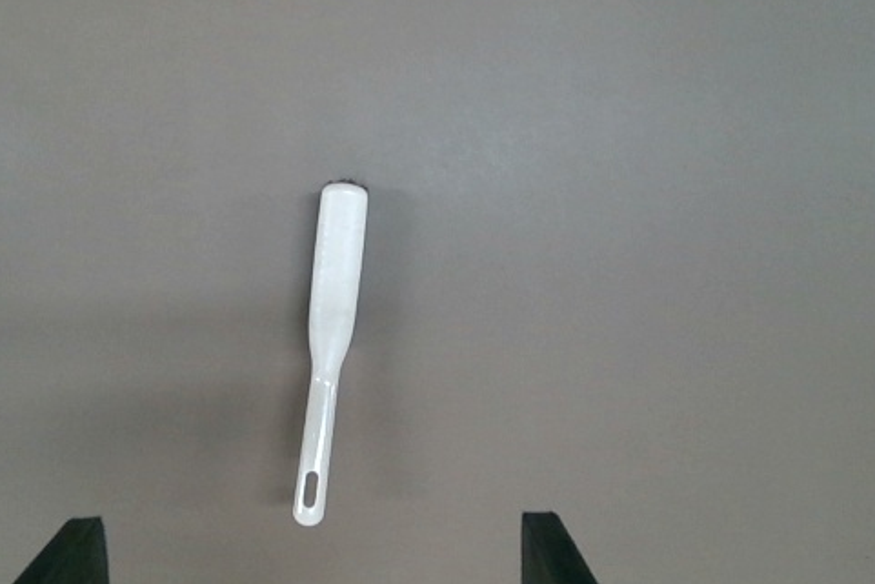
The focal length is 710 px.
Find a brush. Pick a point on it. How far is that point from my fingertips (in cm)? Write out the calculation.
Where the fingertips would meet: at (314, 526), depth ≈ 16.4 cm
Brush: at (330, 315), depth ≈ 57.8 cm
Ahead = object depth - fingertip depth = 57.8 - 16.4 = 41.4 cm
Right of the fingertips ≈ -1.5 cm
Down from the fingertips ≈ -2.3 cm
Distance = √(ahead² + right² + down²) = √(41.4² + (-1.5)² + (-2.3)²) = 41.5 cm
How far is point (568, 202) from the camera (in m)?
0.613
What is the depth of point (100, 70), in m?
0.606
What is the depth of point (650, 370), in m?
0.627
